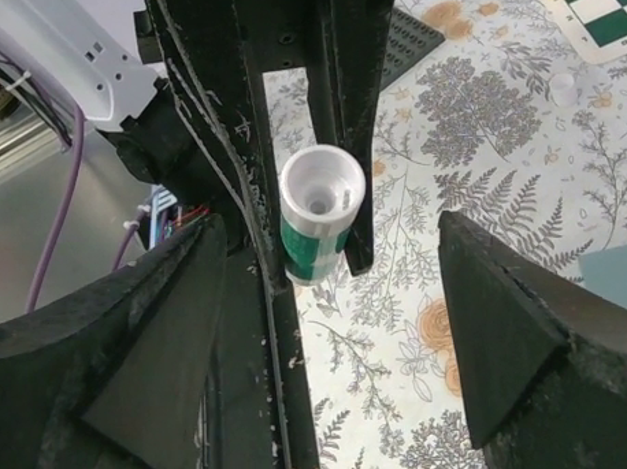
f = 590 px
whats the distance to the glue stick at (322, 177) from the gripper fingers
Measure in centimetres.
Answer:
1.4cm.
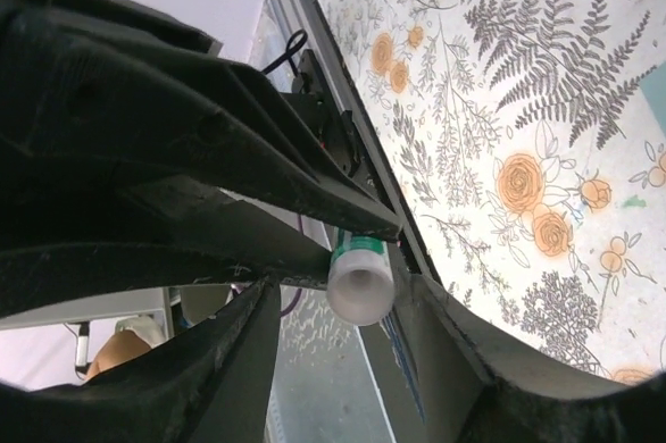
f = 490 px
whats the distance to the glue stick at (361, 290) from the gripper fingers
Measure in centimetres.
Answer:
1.0cm.
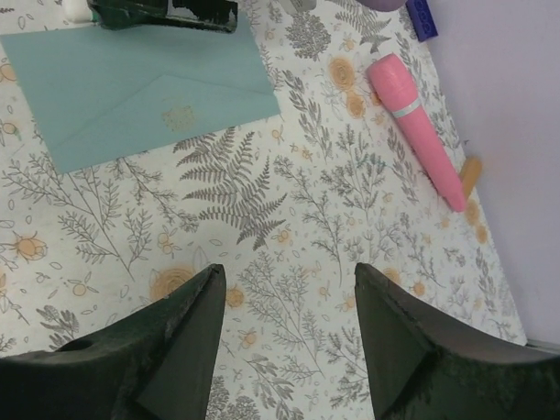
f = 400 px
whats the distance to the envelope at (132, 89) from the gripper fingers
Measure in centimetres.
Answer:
27.3cm.
